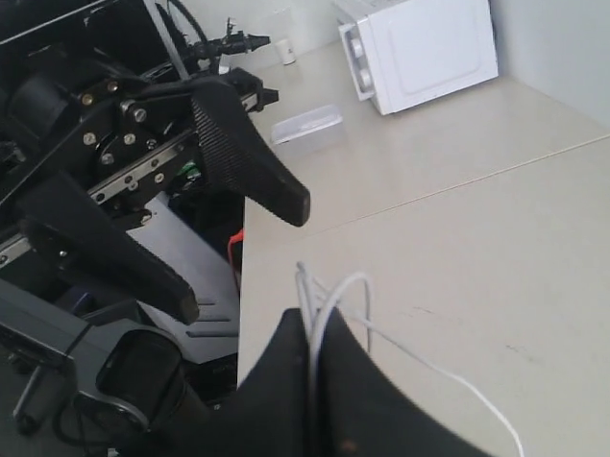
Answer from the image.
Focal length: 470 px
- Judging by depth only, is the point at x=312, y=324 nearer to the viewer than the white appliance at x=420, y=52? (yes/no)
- yes
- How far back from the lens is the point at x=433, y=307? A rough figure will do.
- 66 centimetres from the camera.
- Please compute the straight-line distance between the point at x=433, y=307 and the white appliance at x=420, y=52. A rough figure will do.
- 73 centimetres
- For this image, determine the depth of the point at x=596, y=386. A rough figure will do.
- I'd estimate 50 centimetres.
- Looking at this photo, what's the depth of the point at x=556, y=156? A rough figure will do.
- I'd say 85 centimetres.
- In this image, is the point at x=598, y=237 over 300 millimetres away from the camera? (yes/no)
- yes
